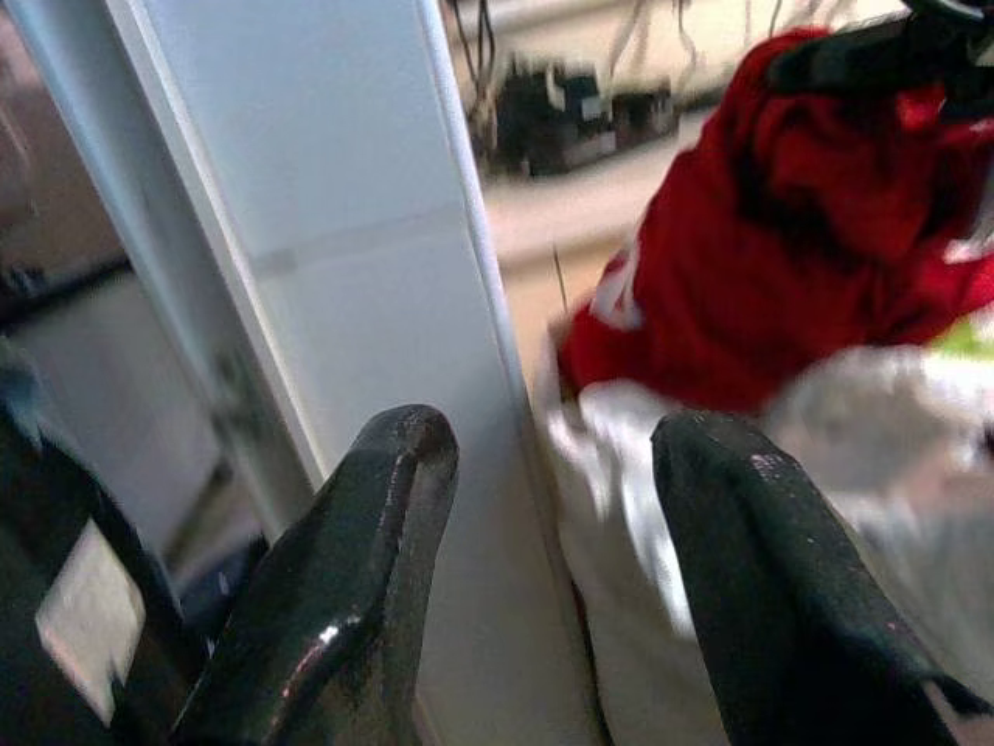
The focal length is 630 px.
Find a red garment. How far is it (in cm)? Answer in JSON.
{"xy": [795, 233], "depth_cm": 33.2}
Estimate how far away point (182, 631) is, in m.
0.310
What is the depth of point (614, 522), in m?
0.268
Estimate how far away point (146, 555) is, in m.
0.298
